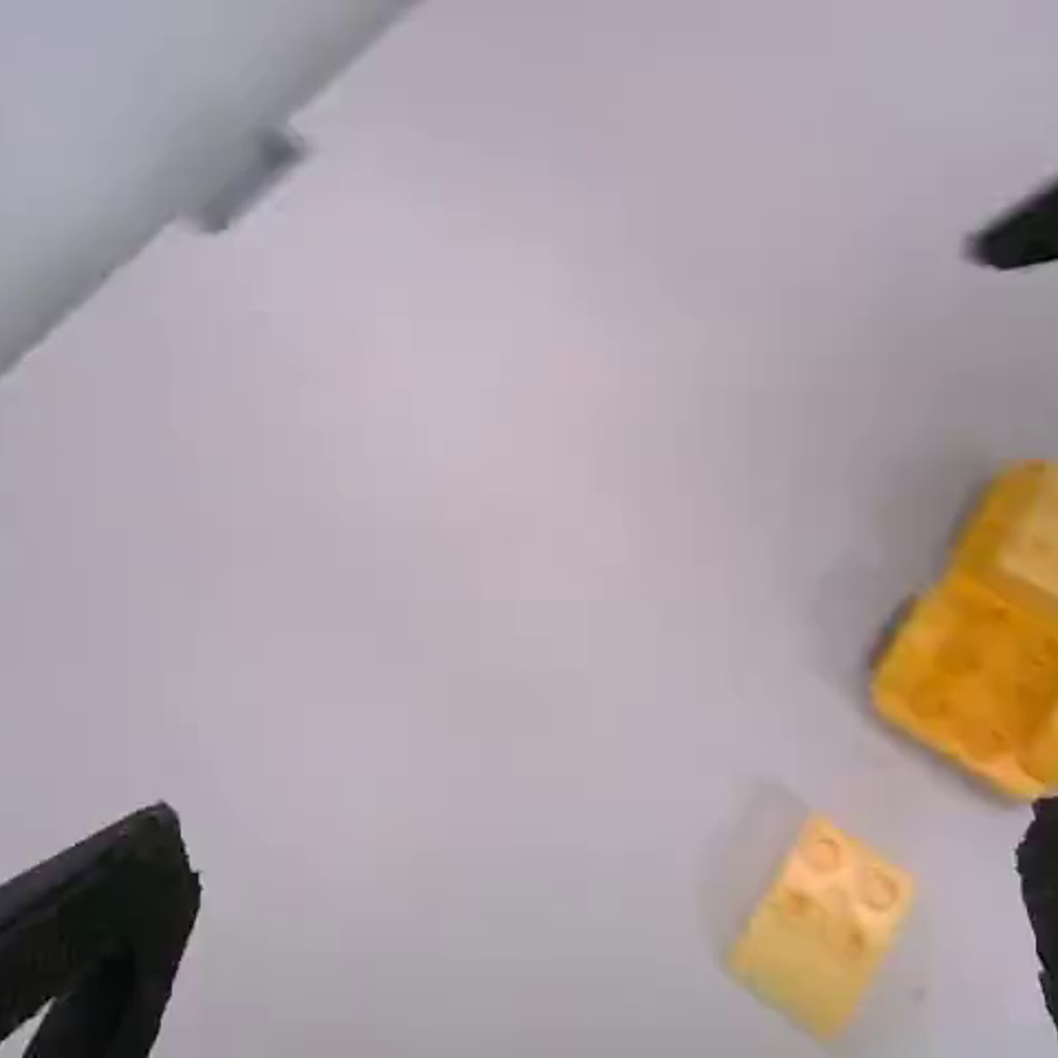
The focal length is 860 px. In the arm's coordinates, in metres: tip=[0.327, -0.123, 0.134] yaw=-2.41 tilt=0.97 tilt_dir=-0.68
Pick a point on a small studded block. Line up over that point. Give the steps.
Small studded block: at (827, 926)
Spot straight below the gripper: (738, 935)
Error right in the picture ~ 0.023 m
Error up in the picture ~ 0.001 m
Picture right, in the arm's axes = (cos(yaw), sin(yaw)) = (cos(-2.41), sin(-2.41)) = (-0.744, -0.668)
Picture up, in the arm's axes = (-sin(yaw), cos(yaw)) = (0.668, -0.744)
Move = error right * picture right + error up * picture up = 0.023 * (-0.744, -0.668) + 0.001 * (0.668, -0.744) = (-0.016, -0.016) m
New position = tip + move = (0.327, -0.123) + (-0.016, -0.016) = (0.311, -0.139) m
Distance to move = sqrt((-0.016)**2 + (-0.016)**2) = 0.023 m
Lined up already (within 0.02 m)? 0.023 >= 0.02, so no
